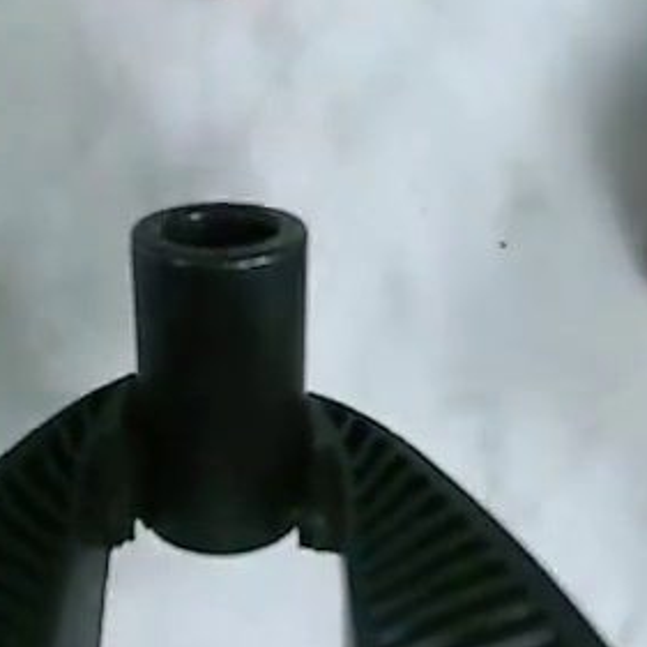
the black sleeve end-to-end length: 4.1 cm
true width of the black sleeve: 2.0 cm
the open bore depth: 12.5 cm
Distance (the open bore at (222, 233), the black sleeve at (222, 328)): 1.6 cm
